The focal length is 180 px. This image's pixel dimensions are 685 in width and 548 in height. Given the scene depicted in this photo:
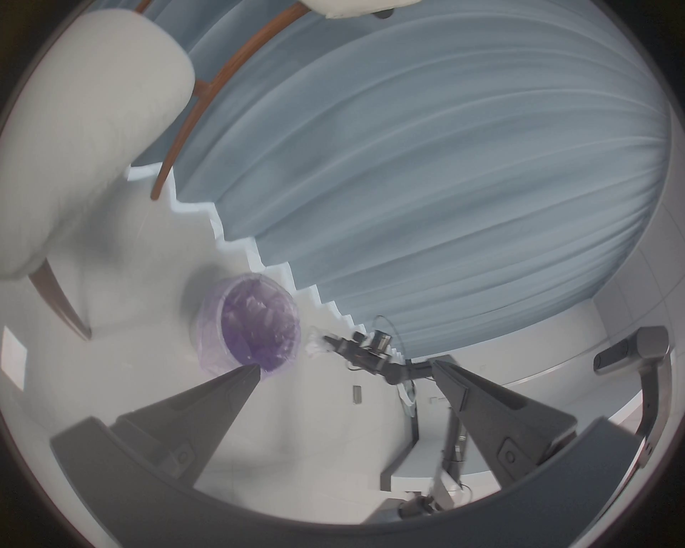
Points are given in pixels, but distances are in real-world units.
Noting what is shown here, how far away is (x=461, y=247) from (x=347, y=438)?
3.701 ft

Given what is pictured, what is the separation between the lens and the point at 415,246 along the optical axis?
2.034 ft

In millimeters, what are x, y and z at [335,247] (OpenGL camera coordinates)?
(-32, 107, -738)

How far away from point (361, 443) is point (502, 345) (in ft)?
6.547

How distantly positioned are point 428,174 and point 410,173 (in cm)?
4.9

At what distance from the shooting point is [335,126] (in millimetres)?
368

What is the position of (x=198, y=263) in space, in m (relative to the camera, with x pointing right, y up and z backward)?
(-0.457, 0.035, -0.491)

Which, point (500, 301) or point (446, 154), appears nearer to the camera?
point (446, 154)

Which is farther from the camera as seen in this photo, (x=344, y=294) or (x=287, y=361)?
(x=344, y=294)

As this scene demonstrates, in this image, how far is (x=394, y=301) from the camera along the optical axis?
101.4 centimetres

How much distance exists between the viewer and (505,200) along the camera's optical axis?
1.538 ft

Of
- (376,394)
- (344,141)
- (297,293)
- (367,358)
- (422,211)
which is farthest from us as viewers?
(376,394)

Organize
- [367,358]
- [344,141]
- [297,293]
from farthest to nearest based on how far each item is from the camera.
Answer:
1. [297,293]
2. [367,358]
3. [344,141]

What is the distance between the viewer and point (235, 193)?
512 millimetres

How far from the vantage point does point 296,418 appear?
61.0cm

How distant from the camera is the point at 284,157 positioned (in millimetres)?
429

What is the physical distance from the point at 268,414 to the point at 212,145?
0.829m

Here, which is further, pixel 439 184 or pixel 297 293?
pixel 297 293

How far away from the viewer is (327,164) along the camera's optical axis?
390mm

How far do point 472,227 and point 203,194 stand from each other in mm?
890

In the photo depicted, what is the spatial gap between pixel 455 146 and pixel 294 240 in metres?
0.564

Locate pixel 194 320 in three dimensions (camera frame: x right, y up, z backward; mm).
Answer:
(-428, -135, -435)

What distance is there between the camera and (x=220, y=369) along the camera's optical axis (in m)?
0.307
